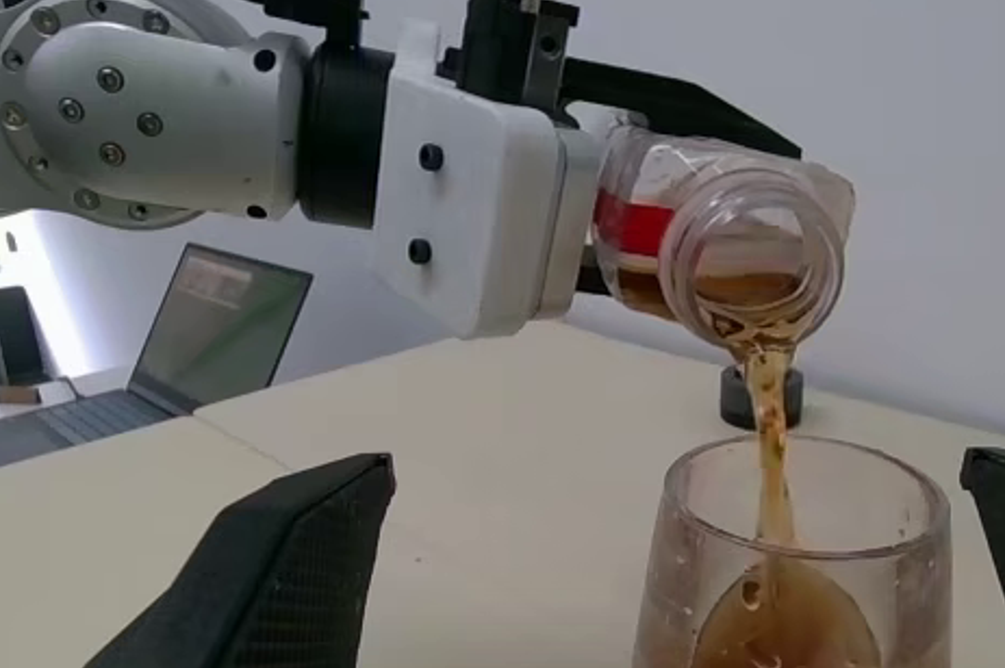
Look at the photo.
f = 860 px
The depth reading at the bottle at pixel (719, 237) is 17cm.
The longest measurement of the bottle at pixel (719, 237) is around 5cm.
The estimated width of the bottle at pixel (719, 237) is 4cm.
